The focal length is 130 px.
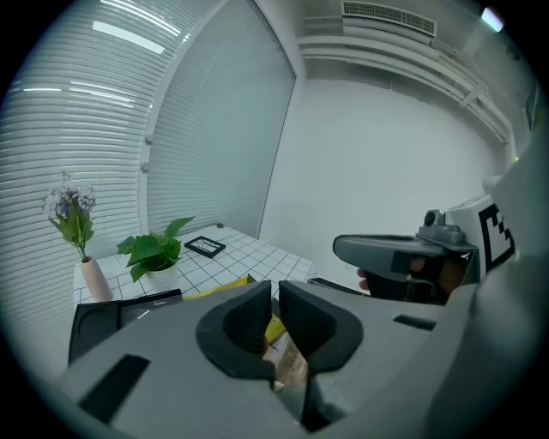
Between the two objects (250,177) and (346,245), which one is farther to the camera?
(250,177)

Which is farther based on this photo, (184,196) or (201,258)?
(184,196)

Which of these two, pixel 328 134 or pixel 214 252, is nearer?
pixel 214 252

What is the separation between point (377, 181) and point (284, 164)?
0.98 metres

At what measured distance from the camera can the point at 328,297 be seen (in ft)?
0.23

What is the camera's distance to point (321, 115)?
1140 millimetres

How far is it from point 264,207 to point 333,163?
858mm

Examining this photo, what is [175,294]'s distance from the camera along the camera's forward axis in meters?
0.23

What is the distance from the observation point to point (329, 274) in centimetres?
136.7

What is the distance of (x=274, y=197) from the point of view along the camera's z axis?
4.522 ft

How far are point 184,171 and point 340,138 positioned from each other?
139.8 cm

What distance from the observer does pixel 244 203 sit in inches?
41.95

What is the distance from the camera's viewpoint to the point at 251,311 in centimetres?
7.3

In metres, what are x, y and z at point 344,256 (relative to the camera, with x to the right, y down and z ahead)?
(0.070, 0.038, 0.121)

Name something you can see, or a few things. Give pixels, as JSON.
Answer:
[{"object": "yellow container", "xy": [220, 288]}]

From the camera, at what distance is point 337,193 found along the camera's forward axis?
3.932 ft

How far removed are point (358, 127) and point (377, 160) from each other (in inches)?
16.18

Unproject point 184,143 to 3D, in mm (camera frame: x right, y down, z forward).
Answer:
(-412, -344, 464)
